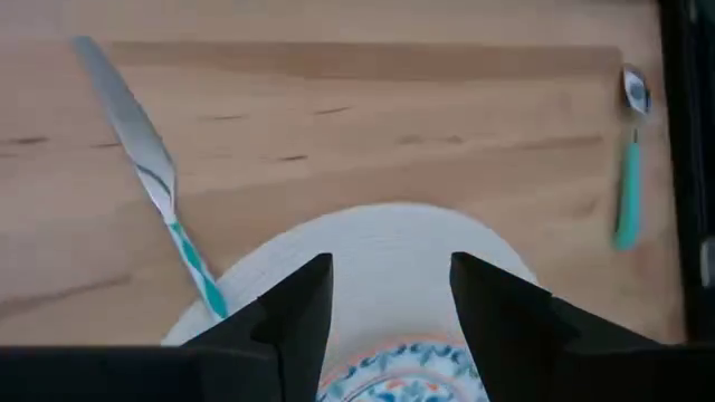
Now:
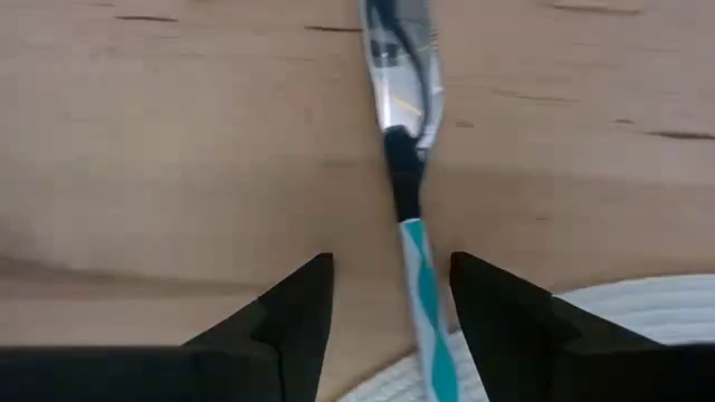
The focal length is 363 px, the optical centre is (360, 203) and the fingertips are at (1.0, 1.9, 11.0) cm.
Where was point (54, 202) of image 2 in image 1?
out of view
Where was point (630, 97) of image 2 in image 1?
[263, 147]
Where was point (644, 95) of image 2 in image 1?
[269, 145]
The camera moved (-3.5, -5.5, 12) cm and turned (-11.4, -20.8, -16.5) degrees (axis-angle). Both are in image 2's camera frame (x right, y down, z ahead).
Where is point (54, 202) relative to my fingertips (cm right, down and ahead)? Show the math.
Same point in image 1: out of view, so can't triangulate
Depth ~ 10.2 cm
Right of the camera = (x - centre x) * depth / focal length = (54 - 360) * 10.2 / 363 = -8.6 cm
Down from the camera = (y - centre y) * depth / focal length = (202 - 203) * 10.2 / 363 = 0.0 cm
Offset = (right, down, depth) - fingertips = (-8.6, 0.0, 10.2) - (1.0, 1.9, 11.0) = (-9.6, -1.9, -0.8) cm
If I closed now, would that point be between the fingertips? no
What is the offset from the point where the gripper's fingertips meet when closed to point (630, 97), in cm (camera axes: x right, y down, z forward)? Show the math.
Same point in image 1: (263, 147)
Lens distortion: small
With the camera's turn undone = (263, 147) rotated by (11.4, 20.8, 16.5) degrees = (425, 65)
Parallax in x = 425 - 630 = -205 px
Pixels from centre = 425 - 360 = 65 px
Depth = (focal length * move right - pixels from centre * move ahead) / parallax = (363 * (-3.5) - 65 * 12) / (-205) = (-1270.5 - 780) / (-205) = -2050.5 / (-205) = 10.0 cm
Right of the camera ~ 7.6 cm
Down from the camera ~ -3.0 cm
Offset = (right, down, depth) - fingertips = (7.6, -3.0, 10.0) - (1.0, 1.9, 11.0) = (6.6, -4.9, -1.0) cm
If I closed now, would that point be between the fingertips? no
